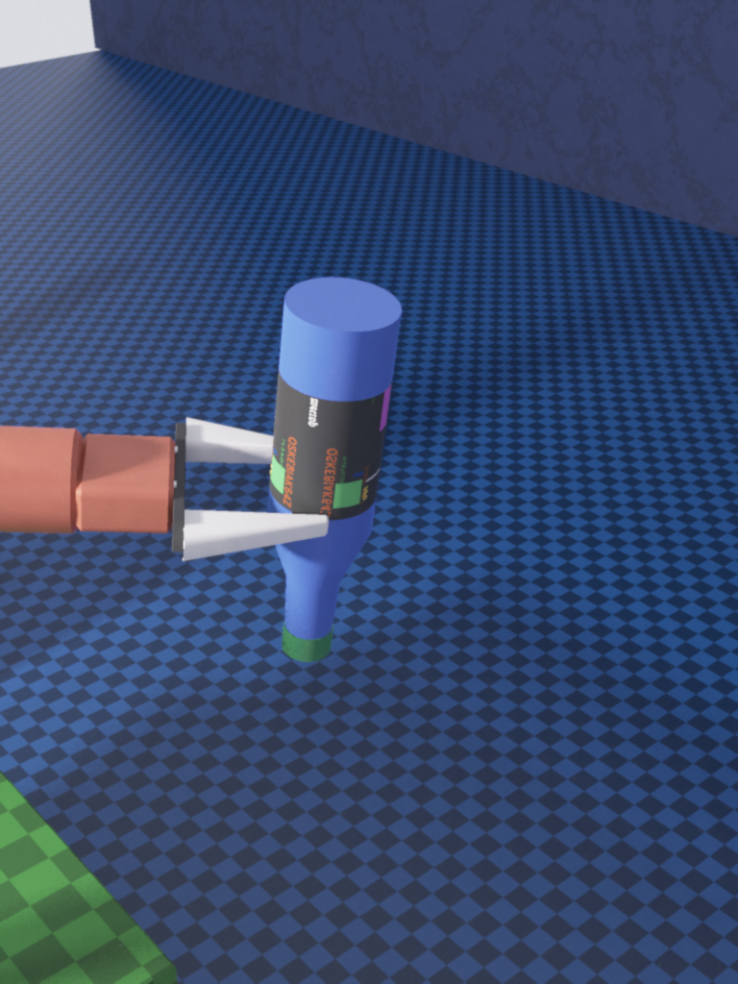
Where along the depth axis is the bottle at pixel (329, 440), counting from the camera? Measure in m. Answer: 0.70
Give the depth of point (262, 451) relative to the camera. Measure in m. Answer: 0.77
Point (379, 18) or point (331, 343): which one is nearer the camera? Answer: point (331, 343)
